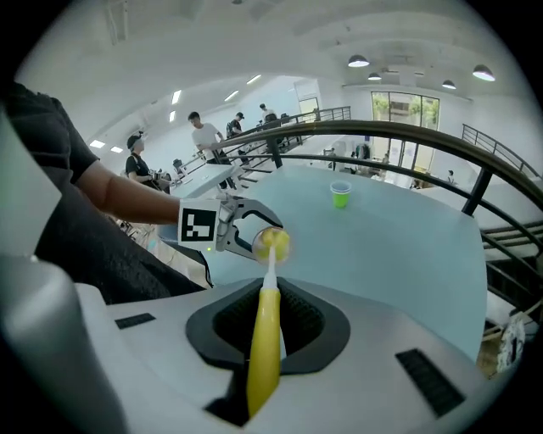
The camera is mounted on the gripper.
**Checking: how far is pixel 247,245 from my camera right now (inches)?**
10.1 inches from the camera.

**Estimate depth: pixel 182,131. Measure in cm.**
Roughly 383.8 centimetres.

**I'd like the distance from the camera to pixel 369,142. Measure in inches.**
About 179.7 inches from the camera.

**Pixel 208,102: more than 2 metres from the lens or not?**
Yes.

